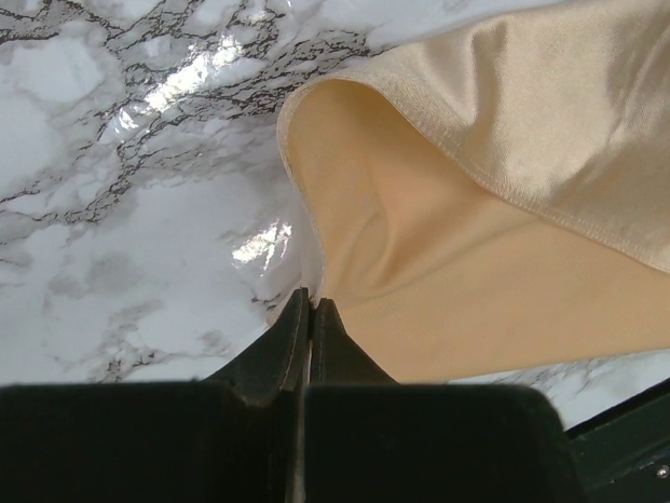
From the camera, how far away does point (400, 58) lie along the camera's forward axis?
17.4 cm

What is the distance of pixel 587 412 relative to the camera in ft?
0.969

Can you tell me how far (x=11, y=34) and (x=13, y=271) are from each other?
0.105 meters

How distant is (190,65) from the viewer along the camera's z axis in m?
0.172

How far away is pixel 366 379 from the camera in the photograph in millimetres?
77

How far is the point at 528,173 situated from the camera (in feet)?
0.674

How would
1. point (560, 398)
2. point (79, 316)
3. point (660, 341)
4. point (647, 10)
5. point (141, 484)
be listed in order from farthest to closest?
point (560, 398) > point (660, 341) > point (79, 316) > point (647, 10) > point (141, 484)

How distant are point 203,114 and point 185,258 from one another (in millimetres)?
70

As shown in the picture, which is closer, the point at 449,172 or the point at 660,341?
the point at 449,172

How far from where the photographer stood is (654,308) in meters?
0.251

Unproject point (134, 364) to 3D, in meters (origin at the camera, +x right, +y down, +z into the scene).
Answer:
(-0.110, 0.062, 0.231)

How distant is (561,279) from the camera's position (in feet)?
0.775

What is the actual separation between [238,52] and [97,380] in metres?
0.189

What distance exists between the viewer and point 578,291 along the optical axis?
0.241 metres

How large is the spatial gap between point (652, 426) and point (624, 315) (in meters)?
0.125

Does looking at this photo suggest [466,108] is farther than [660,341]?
No

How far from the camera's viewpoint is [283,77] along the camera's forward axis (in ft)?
0.586

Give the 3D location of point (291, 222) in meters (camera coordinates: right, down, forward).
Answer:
(-0.021, -0.014, 0.207)

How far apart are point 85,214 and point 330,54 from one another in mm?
131

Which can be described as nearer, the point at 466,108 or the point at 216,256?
the point at 466,108

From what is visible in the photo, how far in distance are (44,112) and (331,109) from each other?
0.118m

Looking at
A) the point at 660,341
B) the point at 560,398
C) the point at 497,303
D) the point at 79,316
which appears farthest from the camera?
the point at 560,398

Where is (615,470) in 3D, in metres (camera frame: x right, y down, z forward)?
(0.219, 0.170, 0.324)
